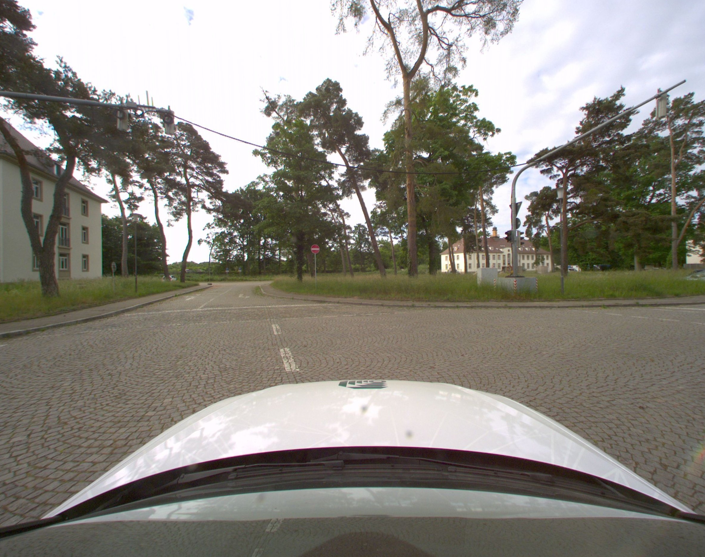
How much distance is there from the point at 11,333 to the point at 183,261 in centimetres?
2982

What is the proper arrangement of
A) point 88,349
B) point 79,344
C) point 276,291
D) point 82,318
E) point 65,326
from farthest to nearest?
point 276,291 > point 82,318 > point 65,326 > point 79,344 > point 88,349

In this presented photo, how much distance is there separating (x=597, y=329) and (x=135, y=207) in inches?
1304

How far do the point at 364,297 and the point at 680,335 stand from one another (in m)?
11.9

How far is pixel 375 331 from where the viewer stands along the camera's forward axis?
758cm

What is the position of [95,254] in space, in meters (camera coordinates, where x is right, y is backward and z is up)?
(-34.95, -40.18, 3.24)

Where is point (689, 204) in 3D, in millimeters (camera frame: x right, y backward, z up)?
(65724, -54688, 14308)

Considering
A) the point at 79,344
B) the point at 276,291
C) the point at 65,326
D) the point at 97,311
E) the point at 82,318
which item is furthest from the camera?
the point at 276,291

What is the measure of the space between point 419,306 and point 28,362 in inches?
470

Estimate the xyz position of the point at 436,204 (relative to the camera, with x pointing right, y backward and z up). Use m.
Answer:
(4.78, -16.27, 4.13)

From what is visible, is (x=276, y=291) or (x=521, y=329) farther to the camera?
(x=276, y=291)

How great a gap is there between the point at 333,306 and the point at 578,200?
25708mm

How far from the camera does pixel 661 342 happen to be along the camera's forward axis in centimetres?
569

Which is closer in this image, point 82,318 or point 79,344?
point 79,344

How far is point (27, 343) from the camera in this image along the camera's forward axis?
6.85m

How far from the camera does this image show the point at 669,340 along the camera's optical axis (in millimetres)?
5820

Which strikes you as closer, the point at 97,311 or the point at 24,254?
the point at 97,311

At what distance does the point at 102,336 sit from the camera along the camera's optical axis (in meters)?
7.48

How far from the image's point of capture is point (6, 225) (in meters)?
26.0

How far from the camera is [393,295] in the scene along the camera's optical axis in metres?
15.5

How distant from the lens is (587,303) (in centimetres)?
1213

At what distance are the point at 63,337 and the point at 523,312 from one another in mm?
13602

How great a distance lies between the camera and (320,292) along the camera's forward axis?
18.6 m
